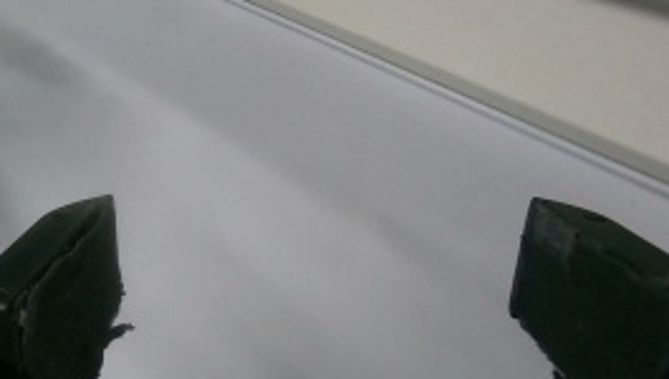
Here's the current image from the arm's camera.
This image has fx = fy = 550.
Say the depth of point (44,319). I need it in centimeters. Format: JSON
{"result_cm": 6.5}
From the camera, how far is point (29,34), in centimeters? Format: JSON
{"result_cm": 32.9}
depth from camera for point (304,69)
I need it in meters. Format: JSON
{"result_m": 0.290}
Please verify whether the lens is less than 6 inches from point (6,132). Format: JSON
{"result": false}
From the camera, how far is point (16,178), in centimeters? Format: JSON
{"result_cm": 25.3}
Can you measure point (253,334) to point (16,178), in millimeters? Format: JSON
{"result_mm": 150}
